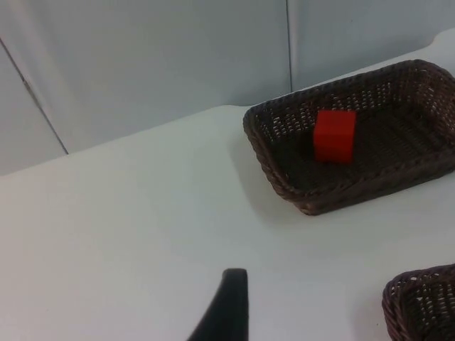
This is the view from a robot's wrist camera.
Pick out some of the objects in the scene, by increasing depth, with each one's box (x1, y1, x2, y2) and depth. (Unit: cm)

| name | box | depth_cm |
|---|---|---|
| brown wicker basket | [382, 264, 455, 341] | 42.4 |
| red cube | [314, 110, 356, 163] | 55.4 |
| brown wicker basket | [243, 60, 455, 215] | 60.6 |

